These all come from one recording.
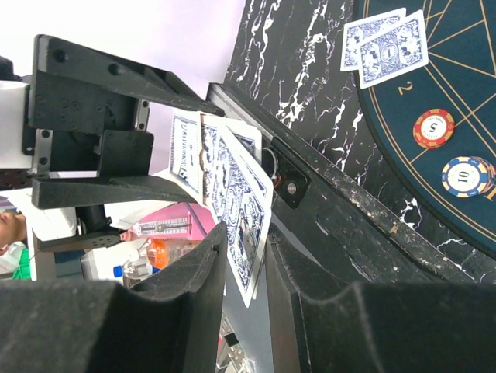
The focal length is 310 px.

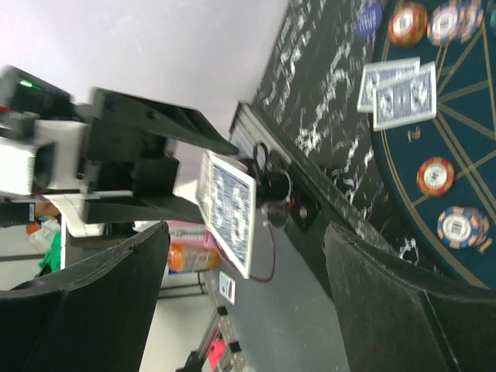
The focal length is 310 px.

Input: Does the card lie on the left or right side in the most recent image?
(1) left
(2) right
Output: (2)
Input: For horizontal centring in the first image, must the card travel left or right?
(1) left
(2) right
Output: (1)
